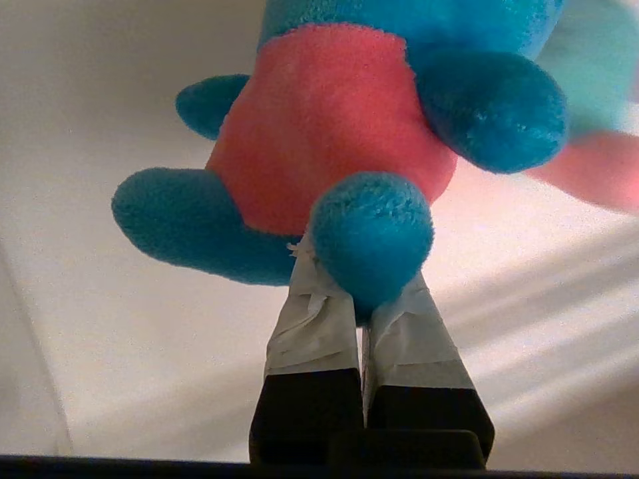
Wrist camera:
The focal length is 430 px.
the surface at (519, 273) or the surface at (579, 81) nearer to camera
Answer:
the surface at (579, 81)
the surface at (620, 326) or the surface at (233, 327) nearer to camera
Answer:
the surface at (233, 327)
What is the depth value of the surface at (84, 307) (metres)?
Answer:
0.244 m
Range to the surface at (59, 338) (metres)?
Answer:
0.240 m
